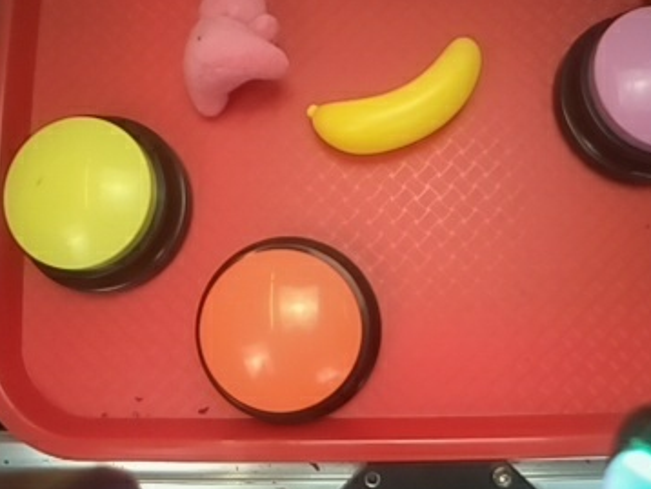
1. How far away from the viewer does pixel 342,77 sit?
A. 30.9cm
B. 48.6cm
A
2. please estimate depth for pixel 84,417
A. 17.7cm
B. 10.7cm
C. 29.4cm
C
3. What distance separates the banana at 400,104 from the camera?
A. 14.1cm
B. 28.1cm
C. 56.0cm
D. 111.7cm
B
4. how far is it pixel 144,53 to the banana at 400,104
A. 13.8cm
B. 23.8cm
A
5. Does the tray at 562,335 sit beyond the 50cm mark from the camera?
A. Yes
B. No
B
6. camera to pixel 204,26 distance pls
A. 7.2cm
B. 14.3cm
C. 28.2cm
C
